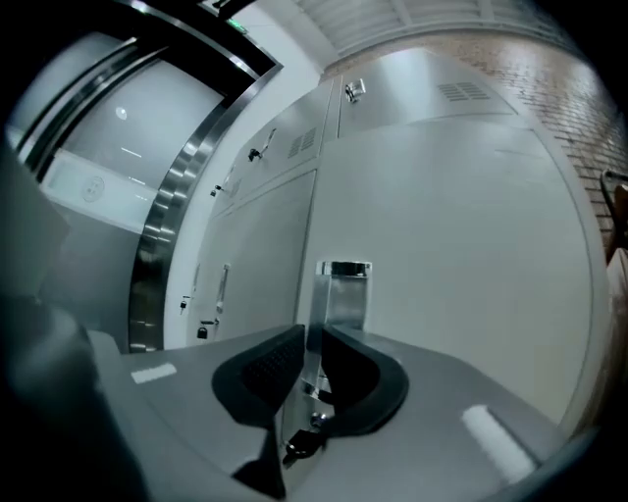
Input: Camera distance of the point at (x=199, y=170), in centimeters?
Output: The camera is 52.6 cm from the point at (x=199, y=170).
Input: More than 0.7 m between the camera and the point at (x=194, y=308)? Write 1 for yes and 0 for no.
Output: 0
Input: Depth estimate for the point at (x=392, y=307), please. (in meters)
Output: 0.107 m or so.
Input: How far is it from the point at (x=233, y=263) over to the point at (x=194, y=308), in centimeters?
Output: About 34.4 cm, straight-line.
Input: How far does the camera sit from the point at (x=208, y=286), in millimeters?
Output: That's 362 mm.
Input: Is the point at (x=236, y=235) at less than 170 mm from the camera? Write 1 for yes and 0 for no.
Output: 0
